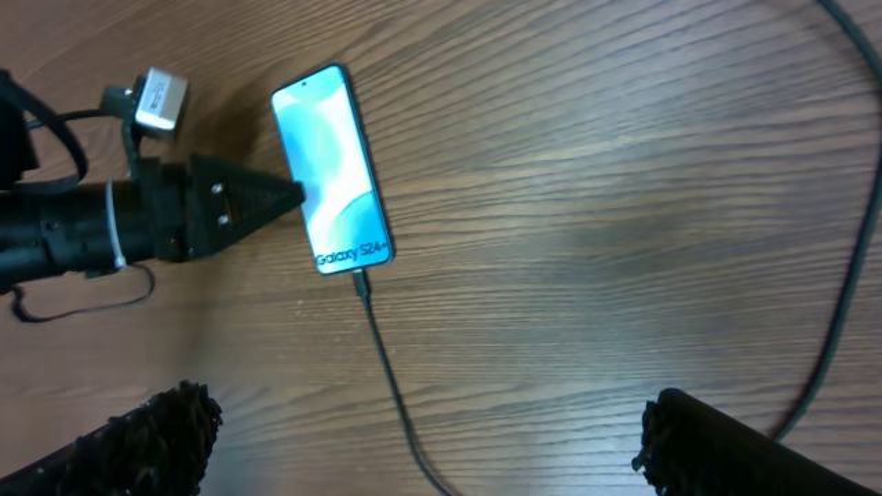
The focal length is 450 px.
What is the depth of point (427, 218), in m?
0.34
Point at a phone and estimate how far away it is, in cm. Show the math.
Position in the image: (313, 104)
Edges: (306, 76), (358, 267)
Size in the image = sqrt((358 - 306)^2 + (267 - 76)^2) = 198 px
Actual size ≈ 15.6 cm
Distance = focal length * actual size / size in the image = 450 * 15.6 / 198 = 35.5 cm
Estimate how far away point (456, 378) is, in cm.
35.2
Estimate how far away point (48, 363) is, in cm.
57.1
